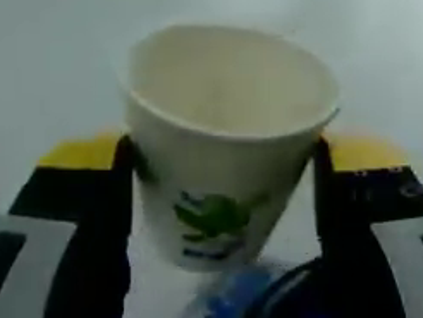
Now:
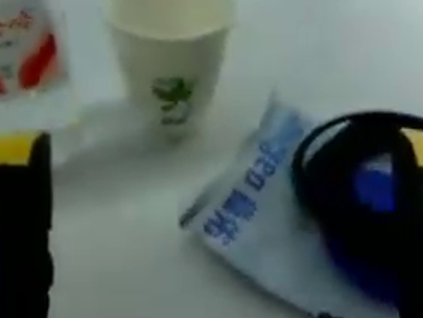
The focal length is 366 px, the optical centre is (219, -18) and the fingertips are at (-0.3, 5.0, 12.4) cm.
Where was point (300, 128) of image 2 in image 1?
[265, 276]
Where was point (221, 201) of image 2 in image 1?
out of view
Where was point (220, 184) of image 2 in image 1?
out of view
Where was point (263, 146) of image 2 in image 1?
[214, 302]
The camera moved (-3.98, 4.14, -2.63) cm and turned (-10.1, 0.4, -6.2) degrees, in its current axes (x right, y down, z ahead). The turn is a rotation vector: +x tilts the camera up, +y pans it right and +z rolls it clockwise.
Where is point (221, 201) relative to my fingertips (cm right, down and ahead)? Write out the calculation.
Match in image 1: out of view, so can't triangulate
Depth ≈ 14.5 cm
Right of the camera ≈ 0.1 cm
Down from the camera ≈ 9.9 cm
From the fingertips = (right, down, depth) − fingertips = (0.1, 9.9, 14.5) − (-0.3, 5.0, 12.4) = (0.4, 4.9, 2.1) cm
Would the fingertips close on that exact spot? no
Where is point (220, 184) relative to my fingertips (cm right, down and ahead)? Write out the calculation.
Match in image 1: out of view, so can't triangulate
Depth ≈ 15.2 cm
Right of the camera ≈ 0.1 cm
Down from the camera ≈ 9.4 cm
From the fingertips = (right, down, depth) − fingertips = (0.1, 9.4, 15.2) − (-0.3, 5.0, 12.4) = (0.4, 4.4, 2.8) cm
Would the fingertips close on that exact spot? no
